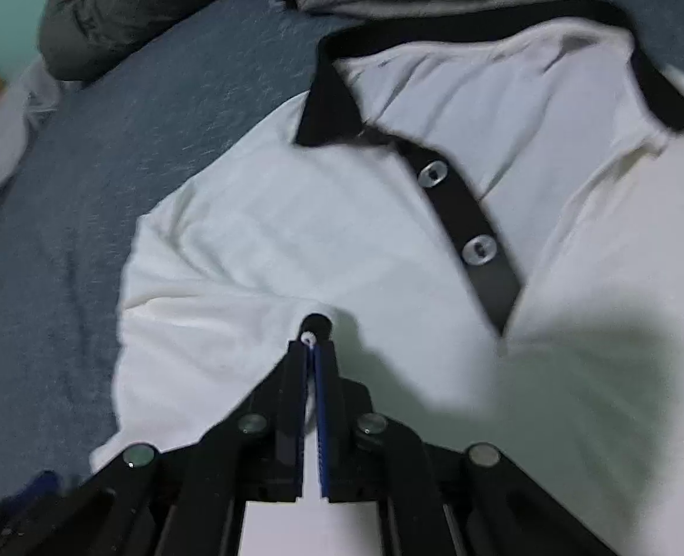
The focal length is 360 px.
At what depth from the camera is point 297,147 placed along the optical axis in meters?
0.199

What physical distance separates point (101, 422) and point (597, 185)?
0.308 metres

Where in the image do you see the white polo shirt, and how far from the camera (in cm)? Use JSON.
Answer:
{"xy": [309, 233], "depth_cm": 17.3}

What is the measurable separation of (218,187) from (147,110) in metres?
0.243

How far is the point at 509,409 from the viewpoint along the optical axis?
114 mm

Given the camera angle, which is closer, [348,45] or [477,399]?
[477,399]

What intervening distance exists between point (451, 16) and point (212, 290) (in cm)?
23.0

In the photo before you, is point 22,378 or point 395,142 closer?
point 395,142

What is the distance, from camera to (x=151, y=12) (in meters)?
0.426

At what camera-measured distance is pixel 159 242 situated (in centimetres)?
19.9

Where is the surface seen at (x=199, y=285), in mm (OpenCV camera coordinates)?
(-70, 4, 168)

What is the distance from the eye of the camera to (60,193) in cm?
38.3

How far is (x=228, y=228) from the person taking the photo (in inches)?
7.57

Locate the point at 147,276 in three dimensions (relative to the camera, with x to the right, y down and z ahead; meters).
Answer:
(-0.112, 0.000, 0.186)

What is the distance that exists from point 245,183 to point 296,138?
0.041m

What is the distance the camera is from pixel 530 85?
0.529 feet

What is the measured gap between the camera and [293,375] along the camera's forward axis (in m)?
0.101

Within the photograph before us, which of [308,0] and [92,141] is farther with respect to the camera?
[92,141]
